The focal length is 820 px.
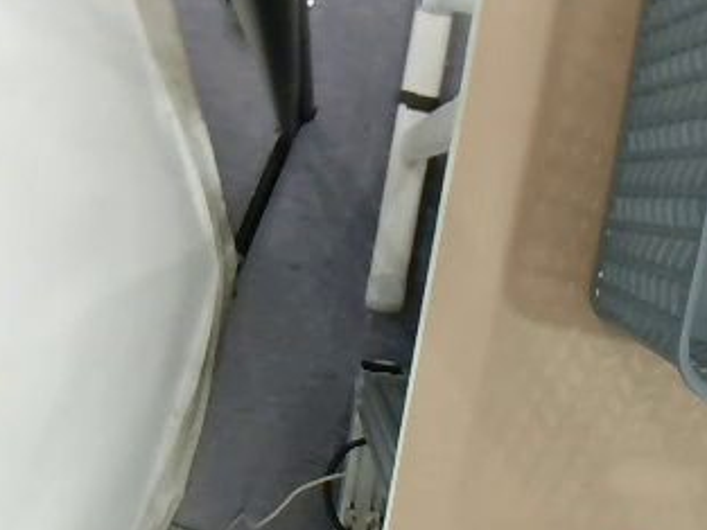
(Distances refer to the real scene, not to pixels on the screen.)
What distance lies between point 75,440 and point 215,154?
2.232 feet

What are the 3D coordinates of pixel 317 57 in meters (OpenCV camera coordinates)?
(-0.060, -0.330, 1.272)

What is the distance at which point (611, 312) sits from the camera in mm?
397

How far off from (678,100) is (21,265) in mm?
429

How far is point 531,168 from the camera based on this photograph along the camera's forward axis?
41.6cm

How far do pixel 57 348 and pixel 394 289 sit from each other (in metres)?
0.744

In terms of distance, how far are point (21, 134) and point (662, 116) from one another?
44.3 cm

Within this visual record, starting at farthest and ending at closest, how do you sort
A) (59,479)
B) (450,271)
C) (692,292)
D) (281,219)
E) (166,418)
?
(281,219) > (166,418) > (59,479) > (450,271) > (692,292)

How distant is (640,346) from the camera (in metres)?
0.431

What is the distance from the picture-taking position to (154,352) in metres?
0.946

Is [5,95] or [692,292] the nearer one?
[692,292]

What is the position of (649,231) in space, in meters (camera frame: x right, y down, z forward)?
(0.134, -0.017, 0.356)

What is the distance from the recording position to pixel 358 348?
1323mm

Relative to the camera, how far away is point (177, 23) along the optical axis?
123.2 centimetres

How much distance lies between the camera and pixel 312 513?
1348 mm

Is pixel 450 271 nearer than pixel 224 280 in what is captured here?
Yes

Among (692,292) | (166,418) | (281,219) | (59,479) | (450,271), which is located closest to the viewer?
(692,292)

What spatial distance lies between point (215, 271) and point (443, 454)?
82.4 cm

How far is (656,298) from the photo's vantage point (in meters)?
0.338

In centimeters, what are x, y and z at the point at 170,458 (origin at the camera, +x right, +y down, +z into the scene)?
(-29.7, 30.7, 127.0)

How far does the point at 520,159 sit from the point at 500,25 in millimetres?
70

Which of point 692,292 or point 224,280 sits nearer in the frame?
point 692,292

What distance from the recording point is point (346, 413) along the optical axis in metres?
1.335
